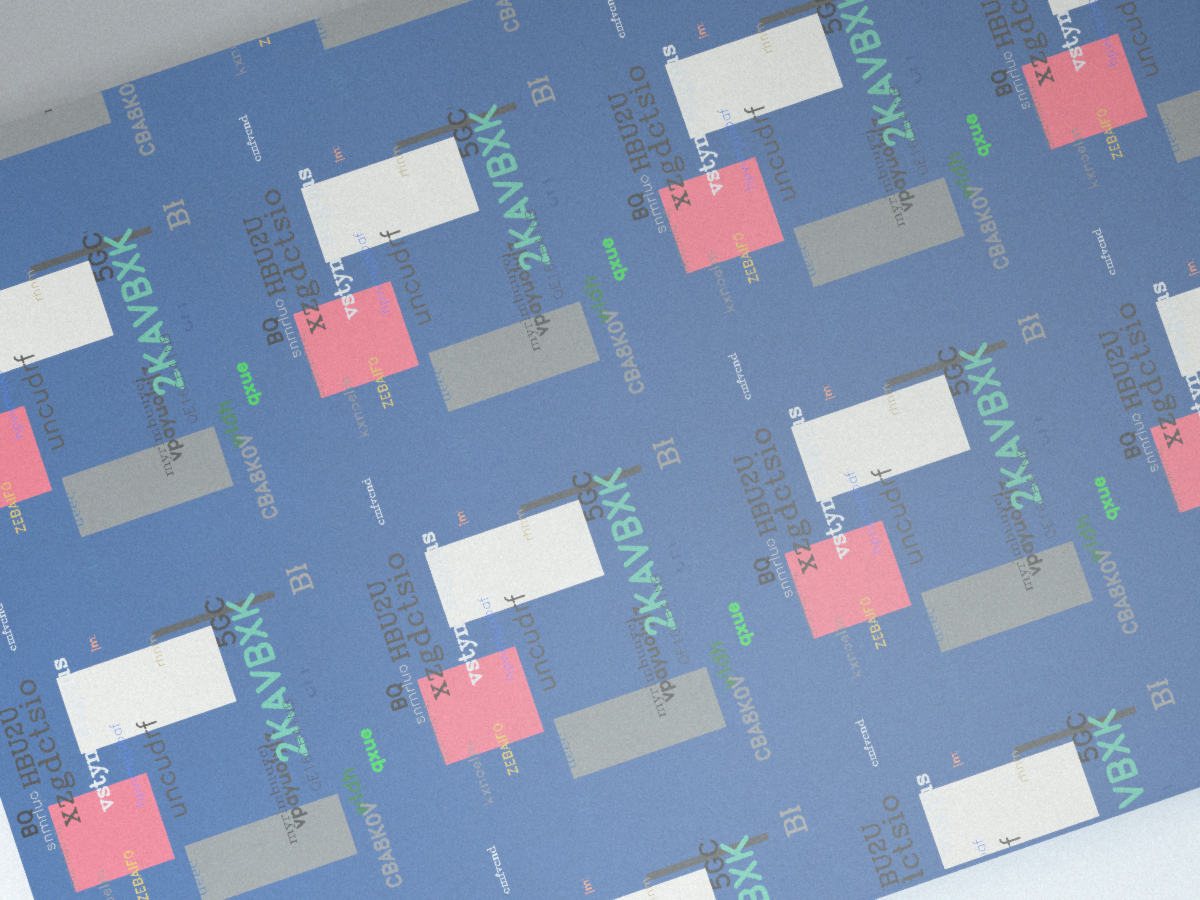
- dist point <621, 67> to point <217, 514> (centimeters): 9.9
- camera depth of point <456, 773> (centimeters): 66.9
- point <621, 67> distance from lens (centimeters): 67.8
- depth of point <883, 205> (centimeters): 67.6
